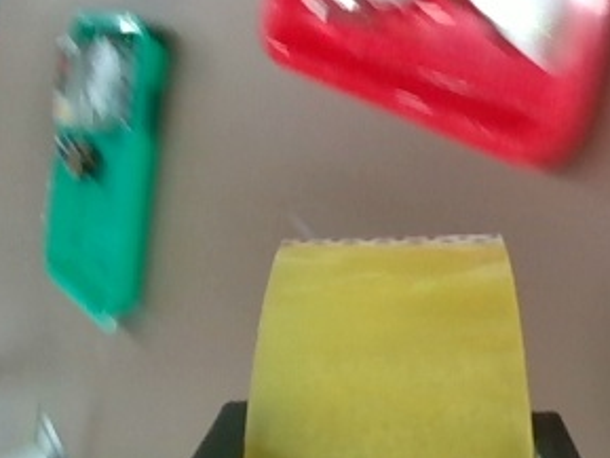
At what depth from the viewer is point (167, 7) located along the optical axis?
85.3 cm

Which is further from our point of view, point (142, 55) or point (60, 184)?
point (60, 184)

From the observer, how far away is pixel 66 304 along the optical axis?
111.9cm

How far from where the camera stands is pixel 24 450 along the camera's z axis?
127.2cm

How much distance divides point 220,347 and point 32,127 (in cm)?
68.9

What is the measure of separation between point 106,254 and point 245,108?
0.308 m

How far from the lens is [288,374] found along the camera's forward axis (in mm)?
149

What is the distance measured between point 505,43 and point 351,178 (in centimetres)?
17.6

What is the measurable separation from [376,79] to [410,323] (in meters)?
0.378

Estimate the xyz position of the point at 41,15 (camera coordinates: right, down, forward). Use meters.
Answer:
(-0.383, -0.317, 1.262)

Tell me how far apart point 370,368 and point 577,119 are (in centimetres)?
28.4

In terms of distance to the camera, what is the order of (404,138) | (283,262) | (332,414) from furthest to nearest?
(404,138) > (283,262) > (332,414)

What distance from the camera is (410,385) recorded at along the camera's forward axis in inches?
5.62

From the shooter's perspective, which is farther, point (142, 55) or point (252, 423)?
point (142, 55)

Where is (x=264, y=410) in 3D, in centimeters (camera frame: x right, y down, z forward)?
(-0.6, 3.1, 14.6)

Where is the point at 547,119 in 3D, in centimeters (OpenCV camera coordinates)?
(11.4, -5.2, 37.3)

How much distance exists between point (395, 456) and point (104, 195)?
2.777 feet

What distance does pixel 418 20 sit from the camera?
494 mm

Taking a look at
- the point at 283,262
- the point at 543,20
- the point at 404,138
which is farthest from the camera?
the point at 404,138

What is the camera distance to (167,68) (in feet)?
2.788

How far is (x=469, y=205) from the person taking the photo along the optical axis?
18.26 inches

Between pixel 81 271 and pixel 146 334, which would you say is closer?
pixel 146 334

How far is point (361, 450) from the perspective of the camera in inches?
5.47
